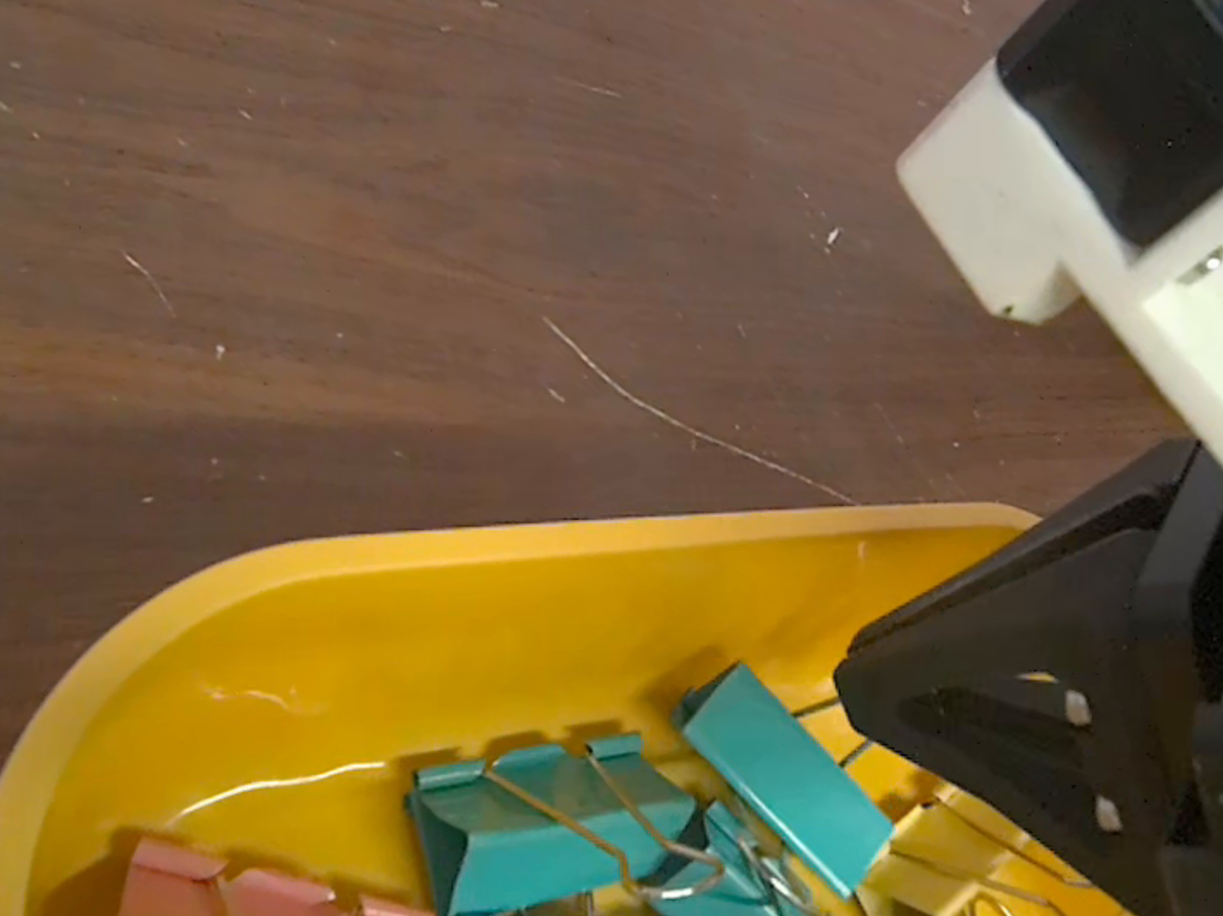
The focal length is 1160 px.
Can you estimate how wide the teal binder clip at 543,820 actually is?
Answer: 2.9 cm
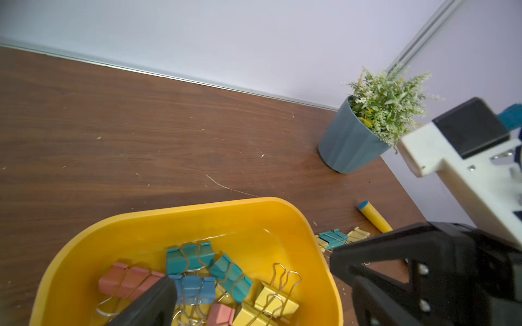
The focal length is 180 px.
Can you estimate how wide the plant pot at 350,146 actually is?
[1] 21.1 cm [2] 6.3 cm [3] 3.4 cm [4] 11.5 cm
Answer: 4
